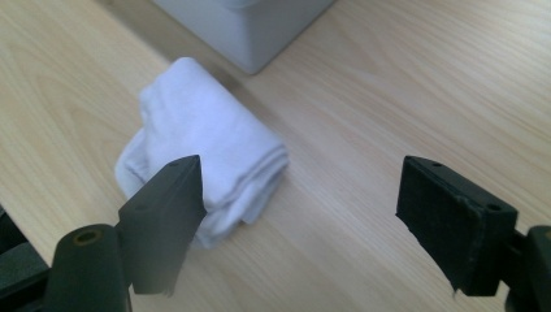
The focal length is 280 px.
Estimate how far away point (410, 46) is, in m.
0.212
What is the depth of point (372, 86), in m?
0.202
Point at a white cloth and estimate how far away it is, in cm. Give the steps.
Location: (199, 124)
Edges: (141, 110), (256, 217)
Size in the image = sqrt((256 - 141)**2 + (217 - 110)**2) = 157 px
Real size ~ 9.0 cm
Distance from the camera = focal length * real size / size in the image = 280 * 9.0 / 157 = 16.1 cm
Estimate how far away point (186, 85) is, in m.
0.161
